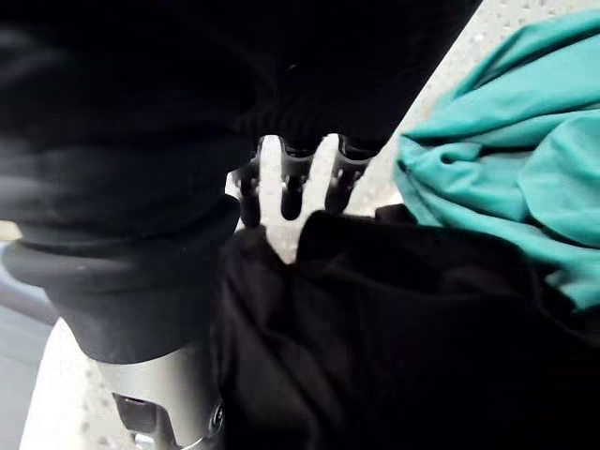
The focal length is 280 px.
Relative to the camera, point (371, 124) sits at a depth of 8 cm.
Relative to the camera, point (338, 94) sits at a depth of 7 cm.
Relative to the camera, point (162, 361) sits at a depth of 7 cm.
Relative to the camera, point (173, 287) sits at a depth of 7 cm.
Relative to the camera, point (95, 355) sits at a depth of 7 cm.
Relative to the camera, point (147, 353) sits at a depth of 7 cm.
